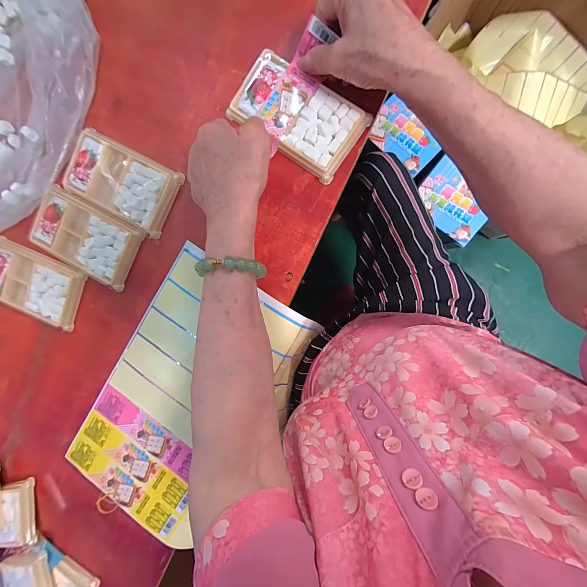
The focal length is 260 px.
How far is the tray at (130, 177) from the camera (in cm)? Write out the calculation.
Edges: (71, 158), (171, 207)
Real span ≈ 13.1 cm
Span in pixels = √((171 − 71)² + (207 − 158)²) = 111 px
Depth = focal length × real span / span in pixels = 260 × 13.1 / 111 = 30.7 cm
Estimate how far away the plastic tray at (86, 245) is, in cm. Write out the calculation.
Edges: (38, 210), (132, 263)
Real span ≈ 13.1 cm
Span in pixels = √((132 − 38)² + (263 − 210)²) = 108 px
Depth = focal length × real span / span in pixels = 260 × 13.1 / 108 = 31.5 cm
